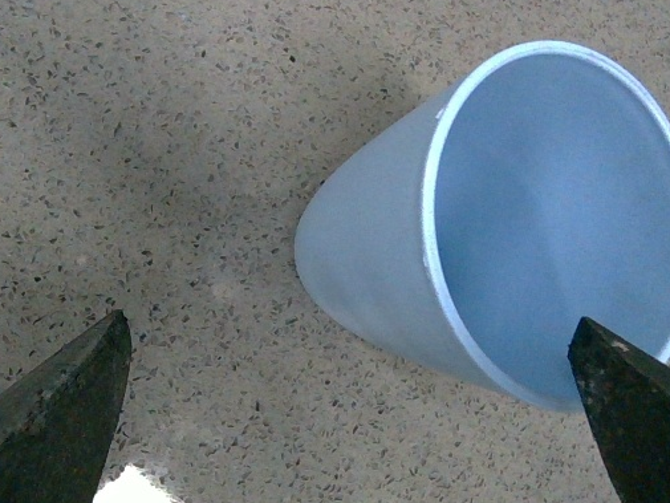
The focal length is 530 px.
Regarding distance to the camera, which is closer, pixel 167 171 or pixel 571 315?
pixel 571 315

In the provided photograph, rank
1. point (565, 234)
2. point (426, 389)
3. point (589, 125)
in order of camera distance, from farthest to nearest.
point (426, 389)
point (565, 234)
point (589, 125)

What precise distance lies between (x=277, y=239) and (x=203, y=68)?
0.219ft

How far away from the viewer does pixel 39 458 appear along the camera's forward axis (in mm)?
69

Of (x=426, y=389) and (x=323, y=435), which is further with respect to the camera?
(x=426, y=389)

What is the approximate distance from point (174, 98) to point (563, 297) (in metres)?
0.139

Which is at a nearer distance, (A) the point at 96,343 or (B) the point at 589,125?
(A) the point at 96,343

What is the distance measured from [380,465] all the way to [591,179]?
0.128 meters

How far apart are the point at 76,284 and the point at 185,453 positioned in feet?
0.217

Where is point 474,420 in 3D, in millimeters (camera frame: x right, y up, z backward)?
(58, -70, -226)

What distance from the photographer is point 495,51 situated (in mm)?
245

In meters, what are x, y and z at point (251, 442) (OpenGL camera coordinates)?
(-0.029, -0.067, -0.184)

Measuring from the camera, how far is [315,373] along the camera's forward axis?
196 millimetres

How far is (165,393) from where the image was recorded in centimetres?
17.3

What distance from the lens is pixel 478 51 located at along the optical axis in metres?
0.240

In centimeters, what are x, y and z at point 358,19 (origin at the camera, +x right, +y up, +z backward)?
(1.0, 9.5, -21.5)

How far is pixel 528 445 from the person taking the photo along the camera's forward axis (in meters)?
0.237

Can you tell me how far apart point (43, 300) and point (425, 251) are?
0.124 m

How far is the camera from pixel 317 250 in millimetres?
158

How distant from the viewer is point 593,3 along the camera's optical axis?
279 mm

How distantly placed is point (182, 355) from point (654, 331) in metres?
0.135

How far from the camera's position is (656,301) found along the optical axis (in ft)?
0.427

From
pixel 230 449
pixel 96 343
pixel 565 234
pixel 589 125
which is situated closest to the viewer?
pixel 96 343
